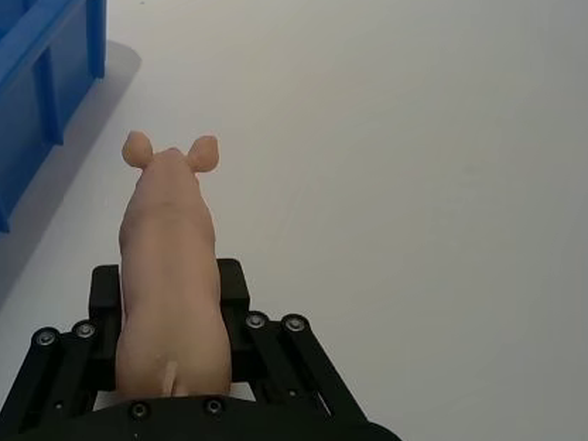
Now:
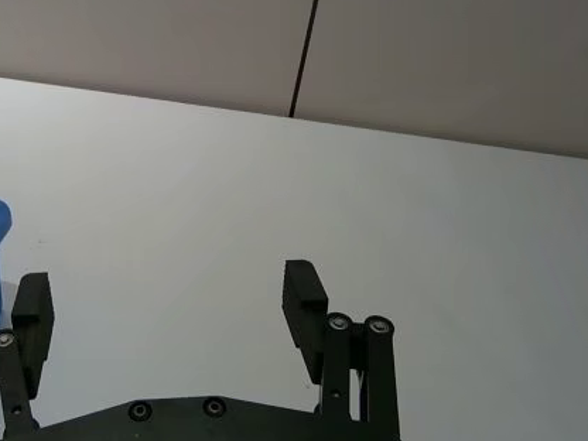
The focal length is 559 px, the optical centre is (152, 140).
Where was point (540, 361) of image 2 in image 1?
out of view
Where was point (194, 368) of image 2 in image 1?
[331, 140]
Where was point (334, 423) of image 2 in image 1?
on the gripper
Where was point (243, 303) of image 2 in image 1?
[385, 82]
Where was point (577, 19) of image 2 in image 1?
out of view
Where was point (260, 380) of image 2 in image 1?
[411, 159]
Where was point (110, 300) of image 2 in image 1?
[228, 66]
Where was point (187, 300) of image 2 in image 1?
[318, 73]
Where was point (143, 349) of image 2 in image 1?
[270, 117]
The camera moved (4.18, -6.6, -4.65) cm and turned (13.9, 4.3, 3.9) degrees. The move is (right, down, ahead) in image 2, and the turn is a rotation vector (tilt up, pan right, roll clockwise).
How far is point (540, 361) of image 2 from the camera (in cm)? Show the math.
In image 1: out of view, so can't triangulate
Depth by eye ≈ 31.2 cm
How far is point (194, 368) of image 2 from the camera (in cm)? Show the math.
In image 1: (331, 140)
Lens distortion: small
Without the rotation = (331, 140) rotated by (-13.9, -4.3, -3.9) degrees = (294, 266)
Disparity in y = 266 - 368 = -102 px
Pixels from centre = 266 - 140 = 126 px
Depth = (focal length × move down - pixels from centre × move ahead) / disparity = (559 × (-6.6) - 126 × (-4.65)) / (-102) = (-3689.4 - (-585.9)) / (-102) = -3103.5 / (-102) = 30.4 cm
